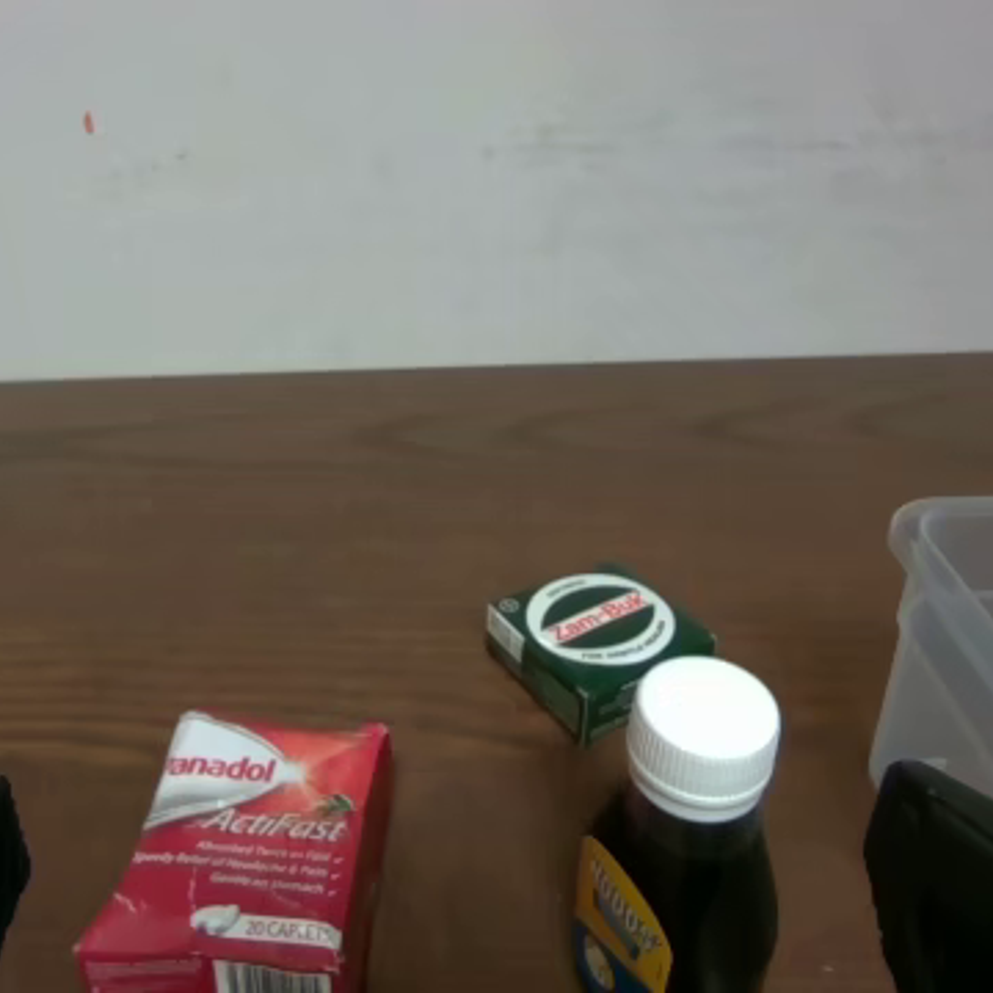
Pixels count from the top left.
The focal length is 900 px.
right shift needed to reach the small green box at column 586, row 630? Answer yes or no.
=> Yes
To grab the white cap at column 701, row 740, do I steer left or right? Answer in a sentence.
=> Relative to the gripper, the white cap at column 701, row 740 is on the right.
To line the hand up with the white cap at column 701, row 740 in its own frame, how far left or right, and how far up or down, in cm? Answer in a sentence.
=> The alignment correction needed for the white cap at column 701, row 740 in the gripper's own frame is 5.6 centimeters right and 5.0 centimeters down.
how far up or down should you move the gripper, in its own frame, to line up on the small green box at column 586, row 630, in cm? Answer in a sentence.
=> The TCP, moving up or down in gripper coordinates to center on the small green box at column 586, row 630, needs to go 12.2 centimeters down.
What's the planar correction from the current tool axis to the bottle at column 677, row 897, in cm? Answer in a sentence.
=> The sideways and vertical offset from the gripper's axis to the bottle at column 677, row 897 is 5.6 centimeters right and 9.2 centimeters down.
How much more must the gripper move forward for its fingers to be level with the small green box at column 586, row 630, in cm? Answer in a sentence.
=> Along the gripper's pointing direction, the small green box at column 586, row 630 lies ahead of the fingertips by 21.3 centimeters.
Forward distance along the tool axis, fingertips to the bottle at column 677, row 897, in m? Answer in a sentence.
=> In the pointing direction, the distance still to close between the jaws and the bottle at column 677, row 897 is 0.066 meters.
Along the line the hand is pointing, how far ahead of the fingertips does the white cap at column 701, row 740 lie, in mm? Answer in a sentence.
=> The forward offset of the white cap at column 701, row 740 from the gripper's fingertips along the gripper's axis is 69 millimeters.
